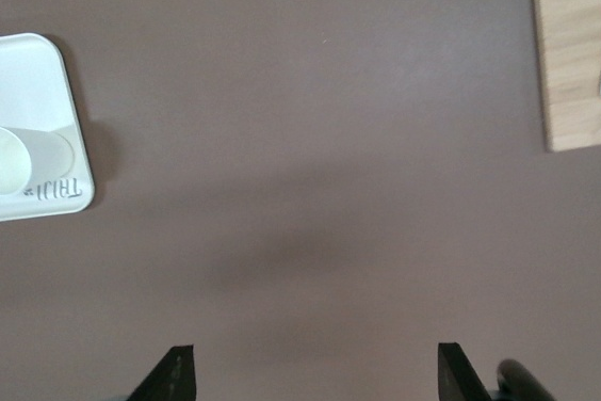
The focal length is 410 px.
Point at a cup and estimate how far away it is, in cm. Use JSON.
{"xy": [14, 160], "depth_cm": 46.4}
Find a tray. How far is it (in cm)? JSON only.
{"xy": [44, 81], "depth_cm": 50.1}
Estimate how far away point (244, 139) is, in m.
0.507
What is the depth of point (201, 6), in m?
0.478
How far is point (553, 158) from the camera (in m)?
0.491
